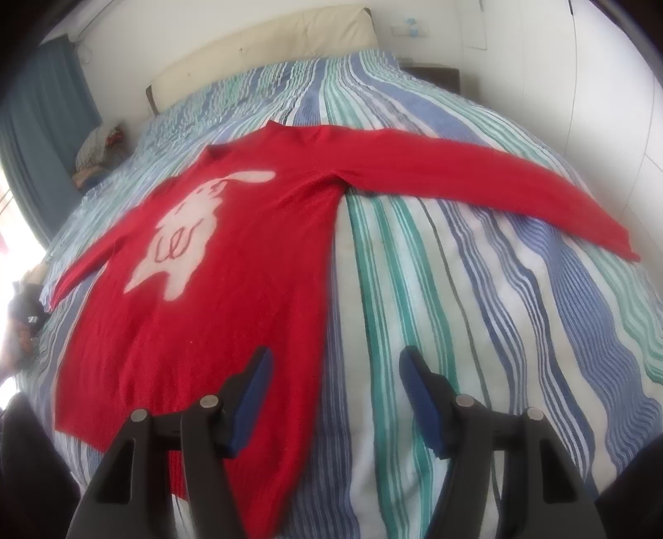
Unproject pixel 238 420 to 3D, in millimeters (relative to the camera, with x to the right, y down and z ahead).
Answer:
(-31, 44, 71)

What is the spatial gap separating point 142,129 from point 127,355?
2.094 meters

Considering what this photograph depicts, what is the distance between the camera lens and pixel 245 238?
210mm

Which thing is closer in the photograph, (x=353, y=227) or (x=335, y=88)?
(x=353, y=227)

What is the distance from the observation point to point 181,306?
17.9 centimetres

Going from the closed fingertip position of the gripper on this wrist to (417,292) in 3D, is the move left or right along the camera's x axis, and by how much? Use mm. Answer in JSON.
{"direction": "right", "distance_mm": 50}

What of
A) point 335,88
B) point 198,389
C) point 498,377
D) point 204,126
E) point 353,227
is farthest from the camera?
point 204,126

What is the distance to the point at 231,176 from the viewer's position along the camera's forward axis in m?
0.303

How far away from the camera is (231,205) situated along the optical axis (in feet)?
0.828

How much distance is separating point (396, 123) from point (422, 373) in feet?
1.127

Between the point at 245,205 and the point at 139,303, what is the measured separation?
14.8 centimetres

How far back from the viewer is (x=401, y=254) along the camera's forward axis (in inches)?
6.75

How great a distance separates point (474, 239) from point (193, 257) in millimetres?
240

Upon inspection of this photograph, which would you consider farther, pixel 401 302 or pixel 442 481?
pixel 401 302

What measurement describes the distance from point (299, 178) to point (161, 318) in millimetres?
190

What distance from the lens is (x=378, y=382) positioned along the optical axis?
12.5cm

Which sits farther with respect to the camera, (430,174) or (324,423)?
(430,174)

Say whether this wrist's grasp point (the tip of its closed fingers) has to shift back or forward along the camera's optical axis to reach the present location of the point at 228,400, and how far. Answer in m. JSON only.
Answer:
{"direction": "back", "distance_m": 0.053}

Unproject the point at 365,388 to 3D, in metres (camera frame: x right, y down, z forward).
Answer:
(0.016, 0.054, 0.125)

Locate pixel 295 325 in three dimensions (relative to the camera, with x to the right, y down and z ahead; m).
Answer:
(-0.024, 0.025, 0.153)

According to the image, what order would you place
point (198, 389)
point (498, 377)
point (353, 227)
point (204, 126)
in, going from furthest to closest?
point (204, 126)
point (353, 227)
point (198, 389)
point (498, 377)

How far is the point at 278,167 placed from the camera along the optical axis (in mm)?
281

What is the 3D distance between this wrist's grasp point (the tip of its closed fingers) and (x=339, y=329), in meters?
0.022

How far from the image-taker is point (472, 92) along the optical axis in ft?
3.840

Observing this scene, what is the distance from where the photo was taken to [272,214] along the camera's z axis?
223 mm

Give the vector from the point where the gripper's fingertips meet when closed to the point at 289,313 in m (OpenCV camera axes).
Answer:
(-0.029, -0.018, 0.029)

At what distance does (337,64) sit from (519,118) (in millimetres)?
984
